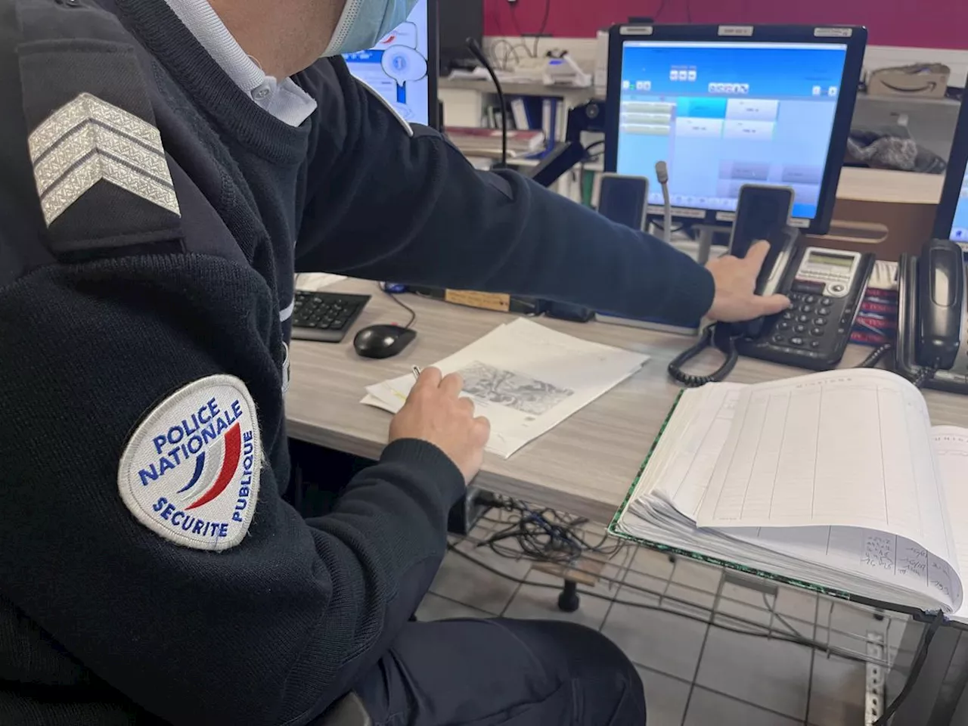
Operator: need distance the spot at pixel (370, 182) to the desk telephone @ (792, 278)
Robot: 20.3 inches
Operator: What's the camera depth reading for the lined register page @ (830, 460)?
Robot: 38.0 inches
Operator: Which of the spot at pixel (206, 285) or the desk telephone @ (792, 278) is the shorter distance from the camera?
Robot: the spot at pixel (206, 285)
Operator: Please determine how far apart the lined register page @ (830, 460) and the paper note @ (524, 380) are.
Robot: 14.4 inches
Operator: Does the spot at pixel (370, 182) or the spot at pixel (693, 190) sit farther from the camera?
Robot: the spot at pixel (693, 190)
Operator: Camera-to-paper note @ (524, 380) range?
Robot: 47.6 inches
